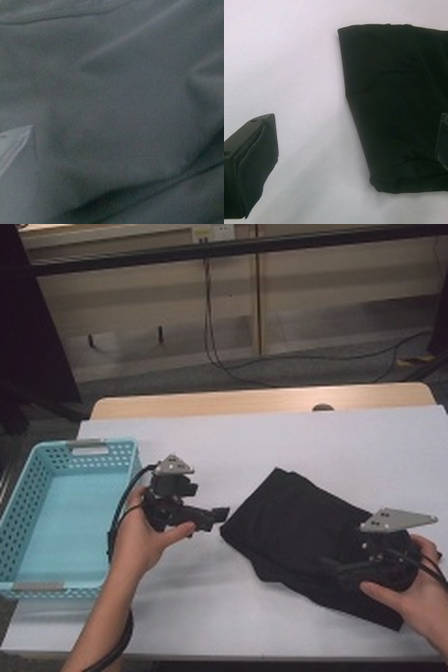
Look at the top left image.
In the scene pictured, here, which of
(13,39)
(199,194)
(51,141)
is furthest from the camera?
(13,39)

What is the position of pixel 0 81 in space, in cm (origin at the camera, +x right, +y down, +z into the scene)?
(-6.7, -1.8, 18.3)

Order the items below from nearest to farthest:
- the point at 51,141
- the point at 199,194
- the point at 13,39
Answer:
the point at 199,194, the point at 51,141, the point at 13,39

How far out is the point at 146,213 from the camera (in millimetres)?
130

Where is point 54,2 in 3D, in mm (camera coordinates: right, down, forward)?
(-41, -78, 215)

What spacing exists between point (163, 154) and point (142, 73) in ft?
0.174

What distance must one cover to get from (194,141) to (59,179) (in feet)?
0.226

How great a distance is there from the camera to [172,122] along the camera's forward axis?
0.155 metres

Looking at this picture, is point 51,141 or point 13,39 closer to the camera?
point 51,141

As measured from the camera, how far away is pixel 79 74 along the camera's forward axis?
0.177 m

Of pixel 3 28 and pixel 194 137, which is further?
pixel 3 28

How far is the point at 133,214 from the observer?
131 mm

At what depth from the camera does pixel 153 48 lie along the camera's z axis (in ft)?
0.590

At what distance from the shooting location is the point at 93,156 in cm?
15.2

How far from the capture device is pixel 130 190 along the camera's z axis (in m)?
0.136

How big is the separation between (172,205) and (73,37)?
0.121 m

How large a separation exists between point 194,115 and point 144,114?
0.088ft

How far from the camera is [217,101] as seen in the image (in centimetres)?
14.8

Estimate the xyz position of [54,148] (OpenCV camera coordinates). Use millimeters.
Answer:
(-30, 19, 158)

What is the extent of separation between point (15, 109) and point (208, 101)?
0.107 metres

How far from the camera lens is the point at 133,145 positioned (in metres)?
0.150

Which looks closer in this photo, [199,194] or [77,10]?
[199,194]

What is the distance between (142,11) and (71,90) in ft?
0.243
